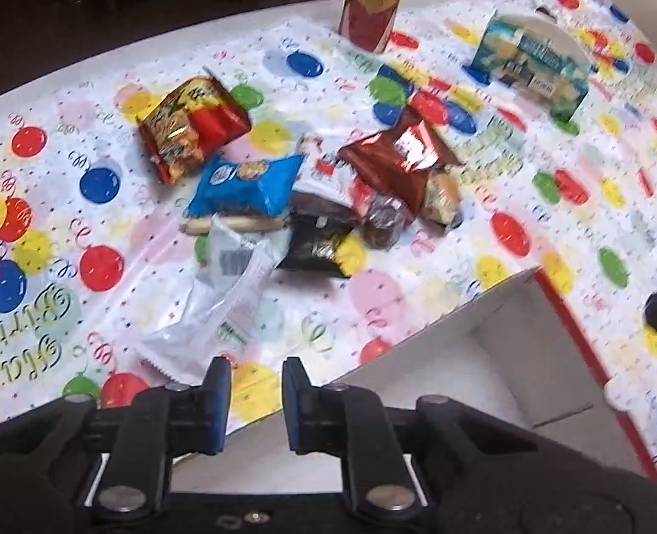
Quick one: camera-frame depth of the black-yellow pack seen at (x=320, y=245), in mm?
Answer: 351 millimeters
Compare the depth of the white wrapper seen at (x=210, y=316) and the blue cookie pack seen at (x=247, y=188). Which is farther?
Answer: the blue cookie pack
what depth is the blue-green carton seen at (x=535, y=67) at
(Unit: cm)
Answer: 51.5 centimeters
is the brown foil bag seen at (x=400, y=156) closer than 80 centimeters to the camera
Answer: yes
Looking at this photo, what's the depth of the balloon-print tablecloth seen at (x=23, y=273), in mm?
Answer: 321 millimeters
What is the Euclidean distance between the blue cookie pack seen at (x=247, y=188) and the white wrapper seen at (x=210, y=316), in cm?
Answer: 11.1 centimeters
